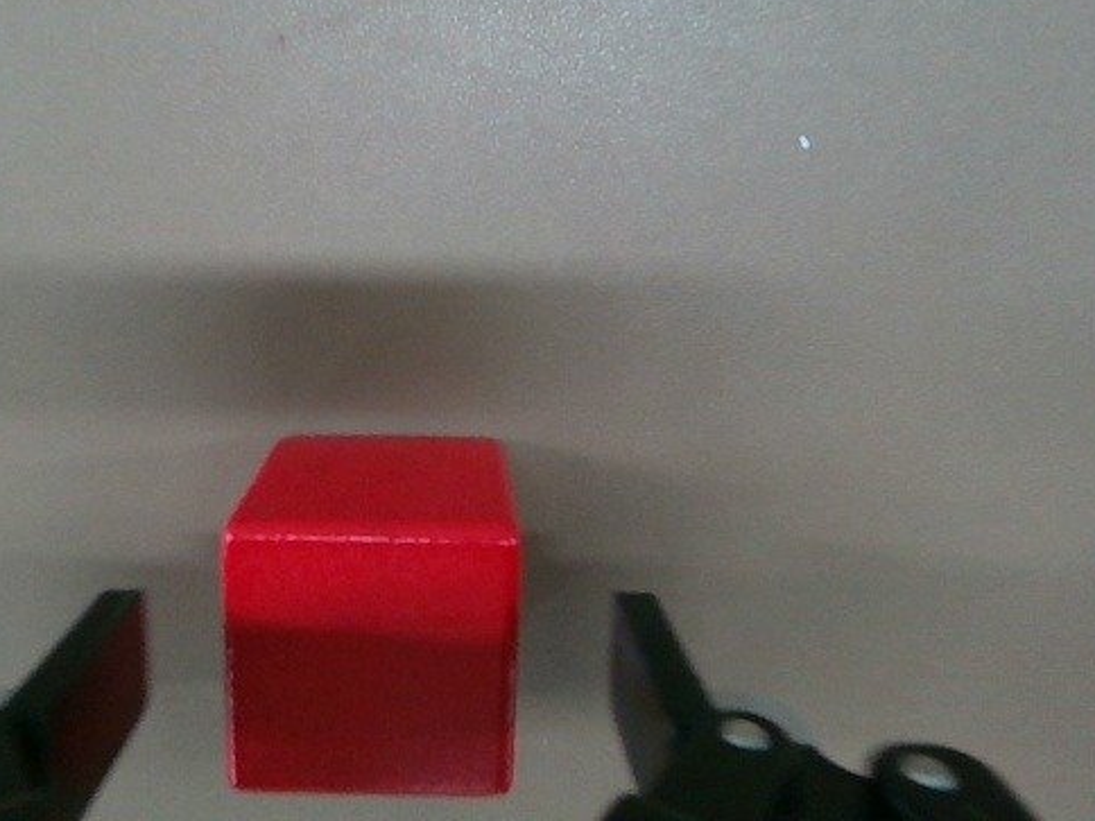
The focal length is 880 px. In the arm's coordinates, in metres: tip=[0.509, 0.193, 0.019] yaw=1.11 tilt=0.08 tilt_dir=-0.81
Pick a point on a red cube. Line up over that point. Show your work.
Red cube: at (372, 575)
Spot straight below the gripper: (379, 619)
Gap right in the picture ≈ 0.001 m
Gap up in the picture ≈ 0.021 m
Picture right, in the arm's axes = (cos(yaw), sin(yaw)) = (cos(1.11), sin(1.11)) = (0.445, 0.896)
Picture up, in the arm's axes = (-sin(yaw), cos(yaw)) = (-0.896, 0.445)
Move = gap right · picture right + gap up · picture up = 0.001 · (0.445, 0.896) + 0.021 · (-0.896, 0.445) = (-0.018, 0.010) m
Target = tip + move = (0.509, 0.193) + (-0.018, 0.010) = (0.491, 0.203) m
Distance to move = √((-0.018)² + 0.010²) = 0.021 m
Lined up before moving (within 0.02 m)? 0.021 ≥ 0.02, so no
